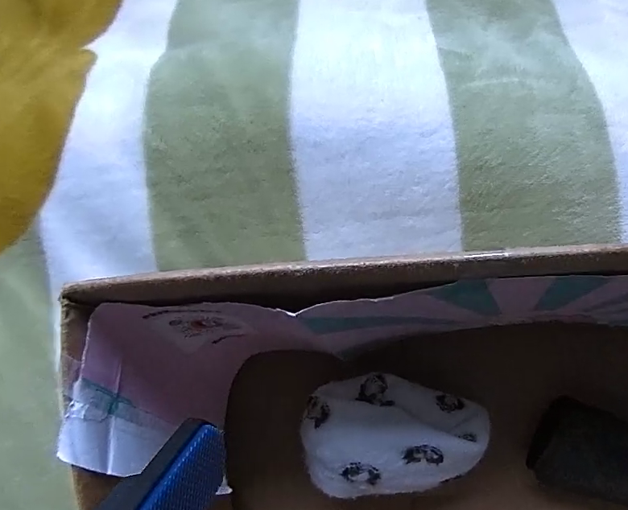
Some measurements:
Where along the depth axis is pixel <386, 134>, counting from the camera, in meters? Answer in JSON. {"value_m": 0.213}
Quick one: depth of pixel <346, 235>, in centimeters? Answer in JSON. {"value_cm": 20.9}
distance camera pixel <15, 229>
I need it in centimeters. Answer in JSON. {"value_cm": 24.3}
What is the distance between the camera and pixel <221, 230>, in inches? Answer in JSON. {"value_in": 8.8}
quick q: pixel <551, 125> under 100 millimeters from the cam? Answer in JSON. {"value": false}
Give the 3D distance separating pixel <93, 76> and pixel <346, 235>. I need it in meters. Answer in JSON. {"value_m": 0.180}
